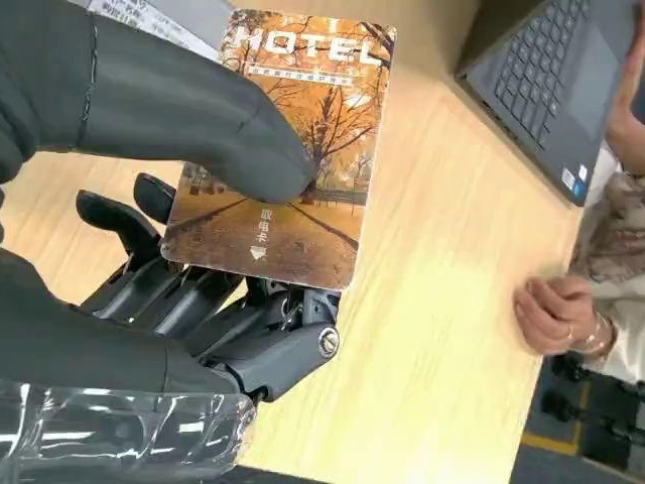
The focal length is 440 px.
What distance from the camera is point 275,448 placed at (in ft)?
1.014

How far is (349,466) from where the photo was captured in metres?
0.350

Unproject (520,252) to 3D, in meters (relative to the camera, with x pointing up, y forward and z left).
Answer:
(-0.011, 0.472, -0.210)

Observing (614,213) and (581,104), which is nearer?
(581,104)

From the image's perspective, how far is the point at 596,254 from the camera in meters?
0.666

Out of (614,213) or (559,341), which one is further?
(614,213)

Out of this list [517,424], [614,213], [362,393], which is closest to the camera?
[362,393]

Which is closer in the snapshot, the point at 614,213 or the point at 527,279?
the point at 527,279

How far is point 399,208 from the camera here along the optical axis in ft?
1.195

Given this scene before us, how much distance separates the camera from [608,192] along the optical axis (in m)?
0.706

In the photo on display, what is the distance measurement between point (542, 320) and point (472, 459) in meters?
0.158

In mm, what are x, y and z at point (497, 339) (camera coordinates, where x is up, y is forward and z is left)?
(-101, 457, -180)

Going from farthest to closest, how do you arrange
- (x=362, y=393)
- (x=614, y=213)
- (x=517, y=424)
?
(x=614, y=213), (x=517, y=424), (x=362, y=393)

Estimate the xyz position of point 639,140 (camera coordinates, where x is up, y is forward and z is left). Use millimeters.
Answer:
(151, 668, -471)

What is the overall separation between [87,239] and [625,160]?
775mm

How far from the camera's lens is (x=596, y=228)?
0.700m

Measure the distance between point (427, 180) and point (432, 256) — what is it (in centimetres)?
6.7

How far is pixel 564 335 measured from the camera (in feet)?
1.499

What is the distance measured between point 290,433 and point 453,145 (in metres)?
0.279

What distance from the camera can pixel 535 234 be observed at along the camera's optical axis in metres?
0.487

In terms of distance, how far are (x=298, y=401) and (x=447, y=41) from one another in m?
0.327

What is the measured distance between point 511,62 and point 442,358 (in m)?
0.281

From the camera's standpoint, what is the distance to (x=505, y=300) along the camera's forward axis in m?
0.461
